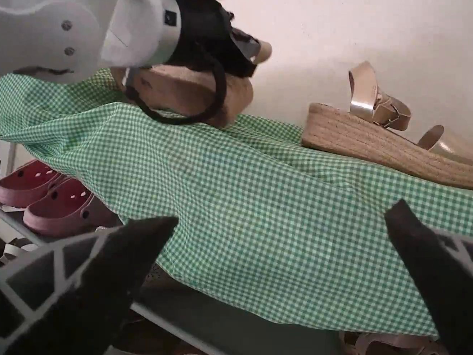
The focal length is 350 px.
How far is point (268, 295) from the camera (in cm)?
33.3
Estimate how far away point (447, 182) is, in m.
0.398
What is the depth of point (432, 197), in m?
0.319
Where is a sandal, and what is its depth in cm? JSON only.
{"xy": [442, 158], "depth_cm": 39.9}
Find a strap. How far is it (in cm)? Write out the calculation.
Pixel: (371, 106)
Edge pixels: (348, 75), (396, 129)
Size in the image = √((396 − 348)² + (129 − 75)²) = 72 px
Physical size ≈ 9.0 cm
Distance = focal length × physical size / size in the image = 350 × 9.0 / 72 = 43.8 cm
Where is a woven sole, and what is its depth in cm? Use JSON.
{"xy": [333, 130], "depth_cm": 42.6}
